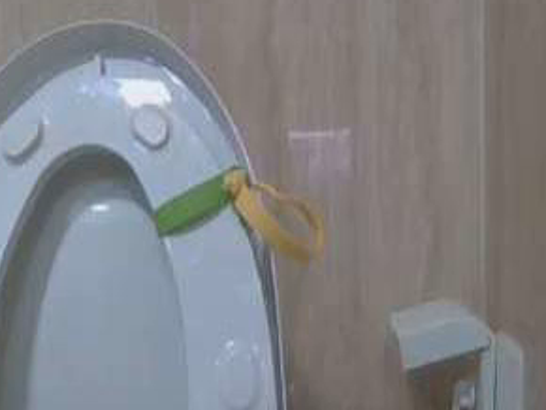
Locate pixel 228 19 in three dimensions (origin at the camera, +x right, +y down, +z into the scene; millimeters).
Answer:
(-62, -196, 893)

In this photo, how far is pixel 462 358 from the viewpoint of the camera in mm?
752

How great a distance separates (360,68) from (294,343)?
0.312 metres

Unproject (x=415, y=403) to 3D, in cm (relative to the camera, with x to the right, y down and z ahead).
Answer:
(21.0, 21.9, 87.1)

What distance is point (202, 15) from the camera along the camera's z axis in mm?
894

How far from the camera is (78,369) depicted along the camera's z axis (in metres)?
0.600

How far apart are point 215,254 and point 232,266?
0.059 ft

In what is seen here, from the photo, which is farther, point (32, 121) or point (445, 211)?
point (445, 211)

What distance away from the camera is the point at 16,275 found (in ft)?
1.961

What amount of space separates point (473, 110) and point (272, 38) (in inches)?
11.85

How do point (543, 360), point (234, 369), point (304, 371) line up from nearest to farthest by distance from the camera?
point (234, 369) → point (543, 360) → point (304, 371)

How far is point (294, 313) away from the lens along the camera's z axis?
875 millimetres

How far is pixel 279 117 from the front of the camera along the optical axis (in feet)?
2.911

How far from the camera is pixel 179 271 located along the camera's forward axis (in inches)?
22.18

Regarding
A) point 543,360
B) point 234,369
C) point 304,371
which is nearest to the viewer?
point 234,369

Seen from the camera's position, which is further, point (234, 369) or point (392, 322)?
point (392, 322)

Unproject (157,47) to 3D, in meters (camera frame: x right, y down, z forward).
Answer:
(-0.115, -0.116, 0.622)

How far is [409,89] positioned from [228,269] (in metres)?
0.438

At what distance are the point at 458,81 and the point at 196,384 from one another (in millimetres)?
547

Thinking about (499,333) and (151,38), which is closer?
(151,38)

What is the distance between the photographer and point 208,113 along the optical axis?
1.982 ft

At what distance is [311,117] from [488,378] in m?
0.365

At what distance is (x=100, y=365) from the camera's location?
59.8cm
